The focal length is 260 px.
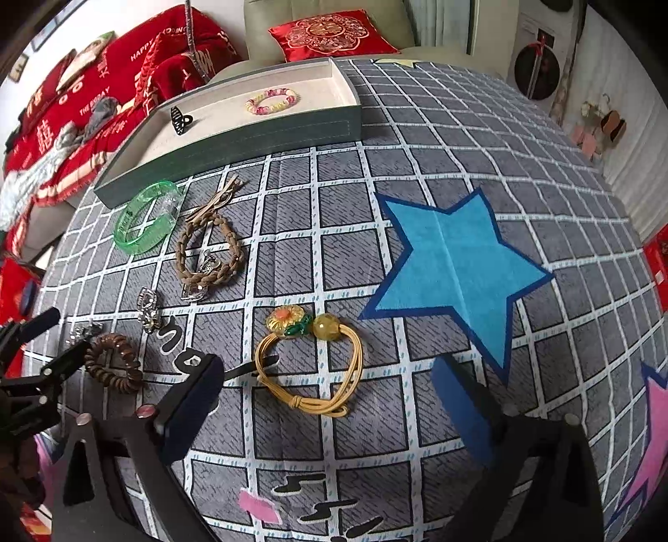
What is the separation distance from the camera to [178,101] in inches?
10.96

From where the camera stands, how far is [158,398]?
0.388ft

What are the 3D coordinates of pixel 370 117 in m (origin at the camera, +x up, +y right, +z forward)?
(0.171, 0.044, 0.220)

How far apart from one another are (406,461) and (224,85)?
1.527ft

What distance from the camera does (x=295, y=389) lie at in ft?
0.383

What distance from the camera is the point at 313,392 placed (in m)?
0.115

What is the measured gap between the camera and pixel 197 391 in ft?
0.265

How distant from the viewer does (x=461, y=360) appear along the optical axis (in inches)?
4.49

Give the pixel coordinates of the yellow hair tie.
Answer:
[311,367]

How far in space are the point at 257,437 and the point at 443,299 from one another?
0.397 feet

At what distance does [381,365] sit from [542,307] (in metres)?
0.112

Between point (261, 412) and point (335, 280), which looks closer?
point (261, 412)

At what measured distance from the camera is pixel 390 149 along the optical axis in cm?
19.1

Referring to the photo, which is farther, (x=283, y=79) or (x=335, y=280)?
(x=283, y=79)

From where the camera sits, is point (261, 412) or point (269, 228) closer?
point (261, 412)

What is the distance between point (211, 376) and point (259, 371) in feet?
0.093

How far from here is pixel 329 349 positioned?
0.409 ft

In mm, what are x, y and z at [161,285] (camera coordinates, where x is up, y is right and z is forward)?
(-1, -116, 153)
